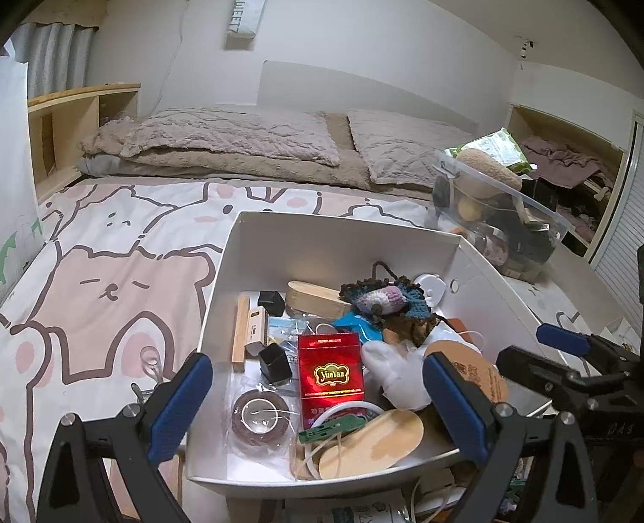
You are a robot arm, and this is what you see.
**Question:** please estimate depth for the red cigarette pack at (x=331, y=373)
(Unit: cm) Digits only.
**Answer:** 20.3

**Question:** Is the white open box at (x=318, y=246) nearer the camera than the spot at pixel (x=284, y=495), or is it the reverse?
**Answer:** spot at pixel (x=284, y=495)

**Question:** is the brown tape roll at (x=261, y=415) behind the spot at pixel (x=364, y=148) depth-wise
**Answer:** no

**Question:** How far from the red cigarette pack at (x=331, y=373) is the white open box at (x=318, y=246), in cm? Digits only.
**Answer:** 15.6

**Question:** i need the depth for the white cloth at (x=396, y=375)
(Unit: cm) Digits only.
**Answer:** 17.3

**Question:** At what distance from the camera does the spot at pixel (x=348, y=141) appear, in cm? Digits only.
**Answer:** 90.8

